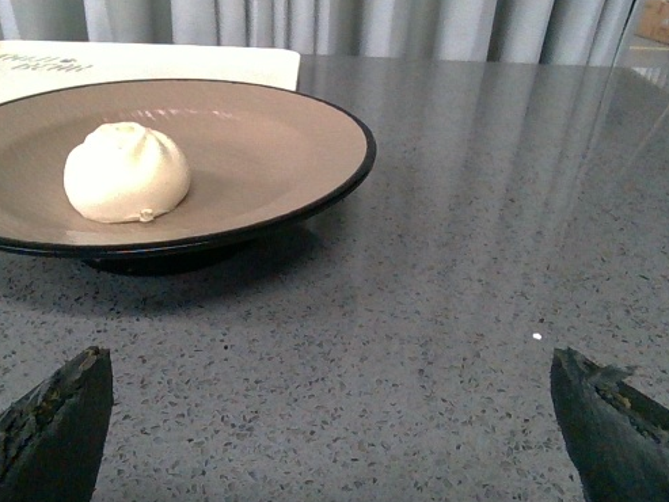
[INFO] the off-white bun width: 57 mm
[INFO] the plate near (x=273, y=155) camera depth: 312 mm
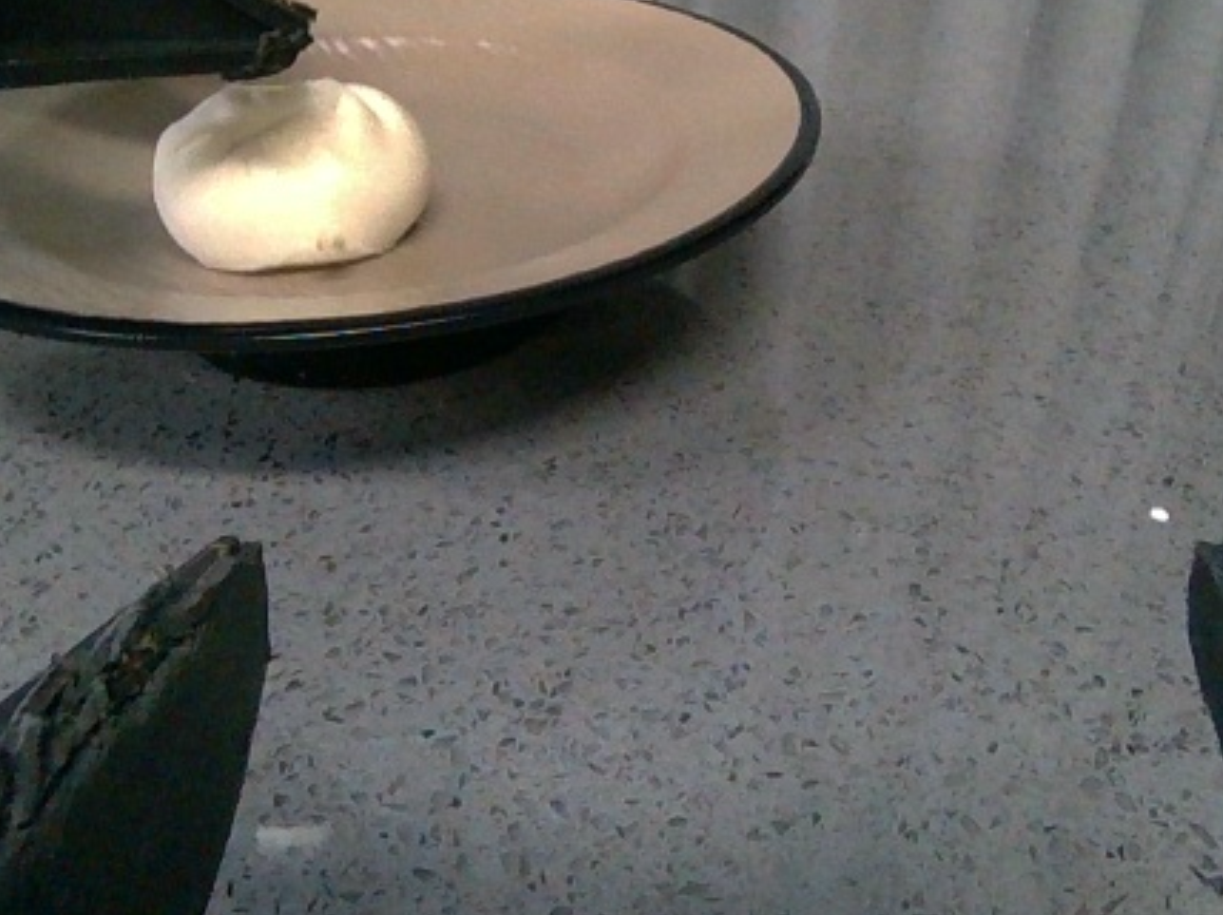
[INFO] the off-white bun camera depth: 234 mm
